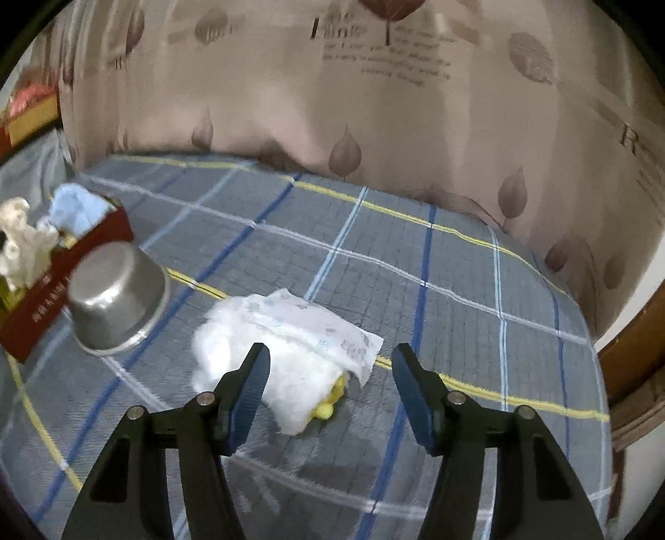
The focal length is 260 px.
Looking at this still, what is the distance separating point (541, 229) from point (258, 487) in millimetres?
504

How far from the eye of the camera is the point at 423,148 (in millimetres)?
296

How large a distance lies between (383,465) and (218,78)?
54.4 cm

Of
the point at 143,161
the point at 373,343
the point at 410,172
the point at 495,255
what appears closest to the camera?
the point at 373,343

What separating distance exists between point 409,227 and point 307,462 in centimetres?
29.3

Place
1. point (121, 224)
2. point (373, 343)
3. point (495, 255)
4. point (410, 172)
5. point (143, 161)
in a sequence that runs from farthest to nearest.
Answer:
point (143, 161) > point (410, 172) > point (495, 255) > point (121, 224) > point (373, 343)

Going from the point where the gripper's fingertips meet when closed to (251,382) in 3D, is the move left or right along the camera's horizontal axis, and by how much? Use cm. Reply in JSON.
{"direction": "left", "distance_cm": 3.1}

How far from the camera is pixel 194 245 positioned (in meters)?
0.255

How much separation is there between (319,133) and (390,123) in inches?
4.09

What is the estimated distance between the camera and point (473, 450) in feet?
0.161

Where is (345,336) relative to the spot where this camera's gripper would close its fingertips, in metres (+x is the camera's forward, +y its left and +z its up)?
(0.036, -0.008, 0.001)

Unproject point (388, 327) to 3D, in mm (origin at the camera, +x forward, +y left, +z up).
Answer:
(219, -50, -40)

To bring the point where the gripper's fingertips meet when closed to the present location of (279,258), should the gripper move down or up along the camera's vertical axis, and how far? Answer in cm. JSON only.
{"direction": "up", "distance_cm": 6.1}

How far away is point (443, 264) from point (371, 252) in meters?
0.090

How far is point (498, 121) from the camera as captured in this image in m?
0.237

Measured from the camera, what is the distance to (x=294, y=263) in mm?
256

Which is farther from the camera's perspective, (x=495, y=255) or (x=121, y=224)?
(x=495, y=255)

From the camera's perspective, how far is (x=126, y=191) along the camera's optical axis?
319mm

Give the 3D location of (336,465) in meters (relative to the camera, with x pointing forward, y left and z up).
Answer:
(0.134, -0.003, -0.118)

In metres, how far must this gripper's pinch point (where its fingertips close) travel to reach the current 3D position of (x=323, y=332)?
0.030

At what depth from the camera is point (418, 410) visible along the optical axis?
75 mm

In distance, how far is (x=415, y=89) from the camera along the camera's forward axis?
22.7 cm

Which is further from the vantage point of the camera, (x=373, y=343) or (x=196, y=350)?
(x=373, y=343)

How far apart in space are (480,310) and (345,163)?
27.4 cm

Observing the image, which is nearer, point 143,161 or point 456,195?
point 456,195

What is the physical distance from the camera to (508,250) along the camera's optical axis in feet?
1.018

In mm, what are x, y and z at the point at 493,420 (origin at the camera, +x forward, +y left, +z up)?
(60, -52, -44)
